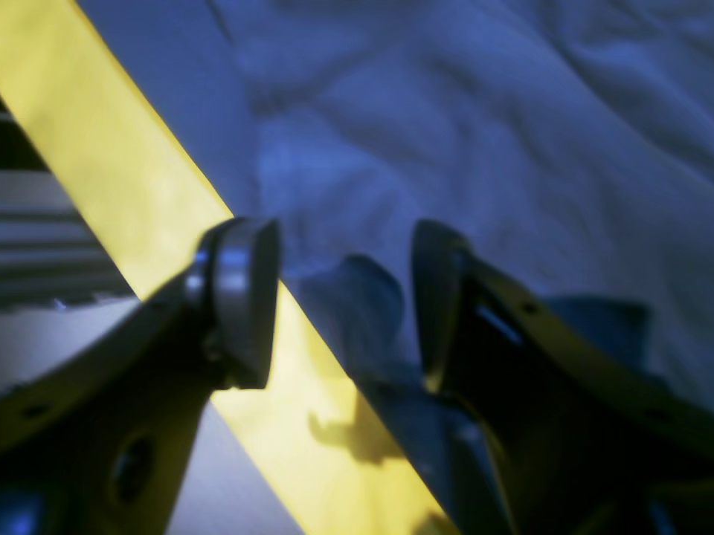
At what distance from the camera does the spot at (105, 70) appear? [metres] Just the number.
0.226
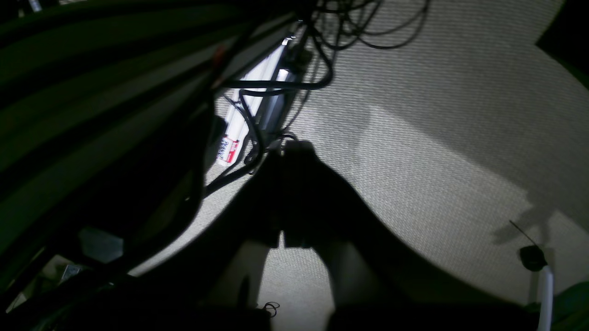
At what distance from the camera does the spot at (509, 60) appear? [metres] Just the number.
0.478
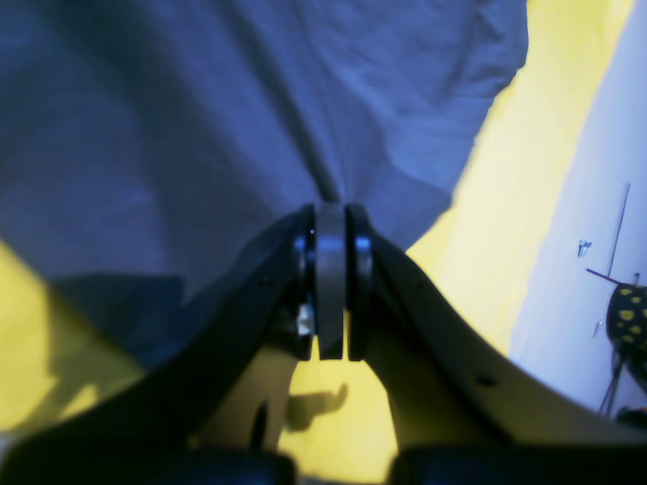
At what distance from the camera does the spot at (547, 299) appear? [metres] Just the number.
0.369
